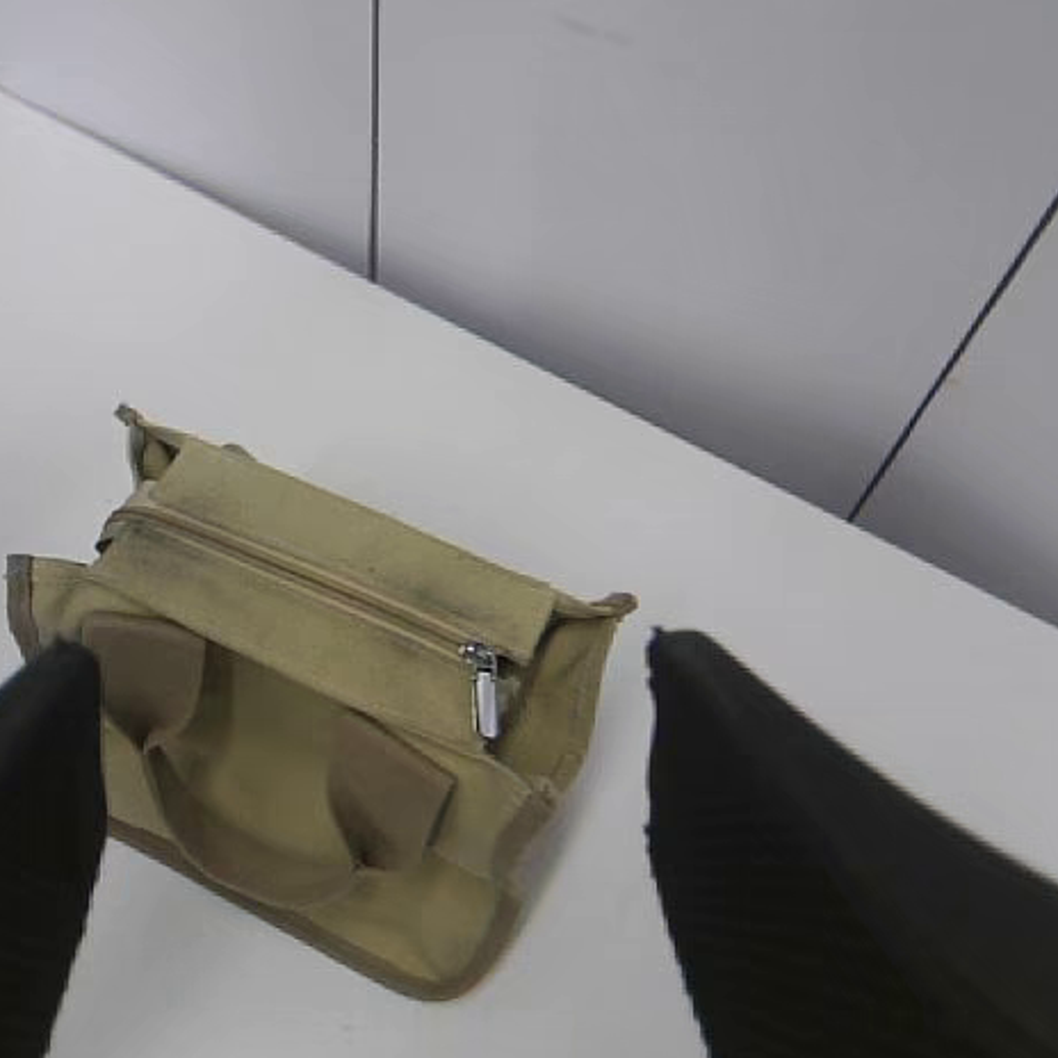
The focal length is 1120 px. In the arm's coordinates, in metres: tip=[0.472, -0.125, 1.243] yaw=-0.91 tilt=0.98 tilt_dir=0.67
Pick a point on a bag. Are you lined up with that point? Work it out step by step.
Bag: pixel (254, 587)
Where the gripper would land, going straight down: below the image
Offset right in the image ≈ -0.048 m
Offset up in the image ≈ 0.168 m
Image right, in the arm's axes = (cos(yaw), sin(yaw)) = (cos(-0.91), sin(-0.91)) = (0.614, -0.790)
Image up, in the arm's axes = (-sin(yaw), cos(yaw)) = (0.790, 0.614)
Move = offset right × image right + offset up × image up = -0.048 × (0.614, -0.790) + 0.168 × (0.790, 0.614) = (0.103, 0.141) m
New position = tip + move = (0.472, -0.125) + (0.103, 0.141) = (0.575, 0.016) m
Distance to move = √(0.103² + 0.141²) = 0.175 m
Lined up (within 0.02 m)? 0.175 ≥ 0.02, so no
